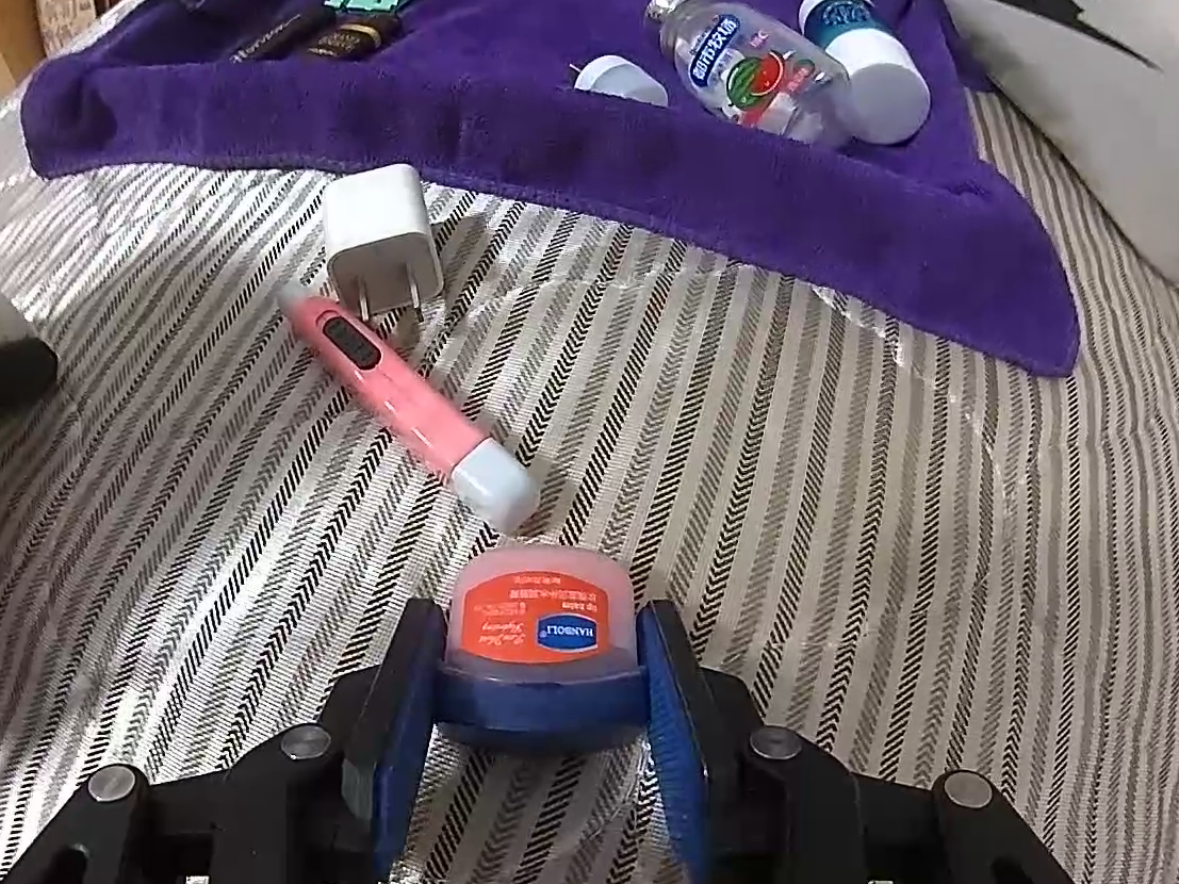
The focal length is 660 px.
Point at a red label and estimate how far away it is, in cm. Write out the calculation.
Position in the image: (524, 619)
Opposite edges: (463, 613), (608, 620)
Span in pixels = √((608 - 463)² + (620 - 613)²) = 145 px
Actual span ≈ 2.5 cm
Distance = focal length × actual span / span in pixels = 660 × 2.5 / 145 = 11.4 cm
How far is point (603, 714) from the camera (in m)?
0.099
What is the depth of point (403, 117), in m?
0.168
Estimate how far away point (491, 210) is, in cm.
18.0
